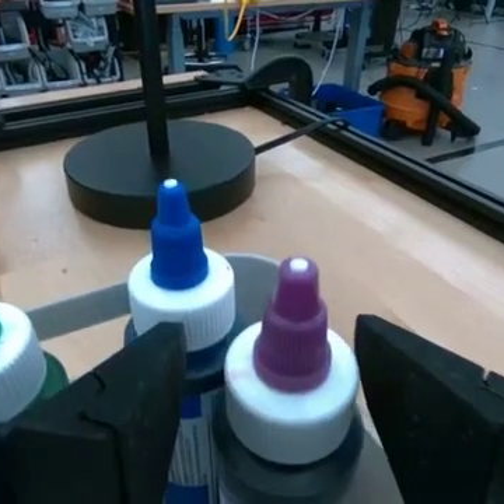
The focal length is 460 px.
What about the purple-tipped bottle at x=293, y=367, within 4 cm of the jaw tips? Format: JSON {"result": true}
